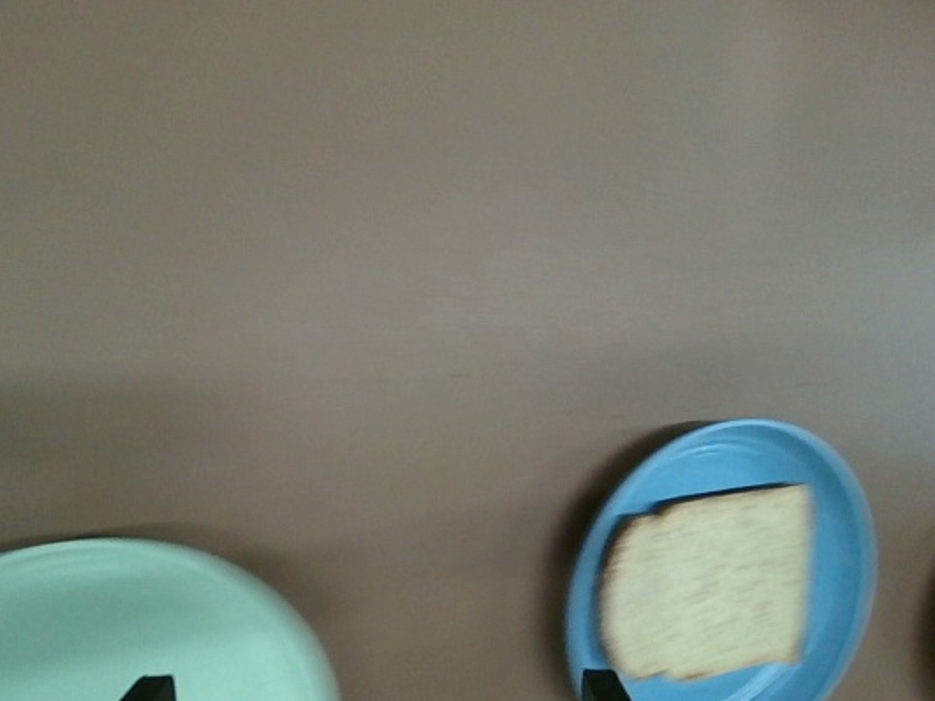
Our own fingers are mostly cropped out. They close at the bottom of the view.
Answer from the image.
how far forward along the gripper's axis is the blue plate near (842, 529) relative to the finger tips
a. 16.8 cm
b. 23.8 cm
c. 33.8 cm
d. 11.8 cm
b. 23.8 cm
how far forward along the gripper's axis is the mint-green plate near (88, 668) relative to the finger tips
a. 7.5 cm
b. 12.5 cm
b. 12.5 cm
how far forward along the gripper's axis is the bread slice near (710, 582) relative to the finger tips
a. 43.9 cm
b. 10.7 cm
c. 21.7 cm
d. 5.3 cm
c. 21.7 cm
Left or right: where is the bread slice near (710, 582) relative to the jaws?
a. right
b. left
a. right
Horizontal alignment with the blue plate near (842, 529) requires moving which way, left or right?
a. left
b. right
b. right
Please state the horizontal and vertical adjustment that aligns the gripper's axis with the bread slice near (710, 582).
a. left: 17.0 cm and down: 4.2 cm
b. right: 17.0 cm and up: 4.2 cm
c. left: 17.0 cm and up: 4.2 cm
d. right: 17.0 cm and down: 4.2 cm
d. right: 17.0 cm and down: 4.2 cm
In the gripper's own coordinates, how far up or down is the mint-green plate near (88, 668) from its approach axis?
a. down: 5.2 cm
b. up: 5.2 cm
a. down: 5.2 cm
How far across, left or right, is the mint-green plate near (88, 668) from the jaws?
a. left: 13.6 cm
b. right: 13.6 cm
a. left: 13.6 cm
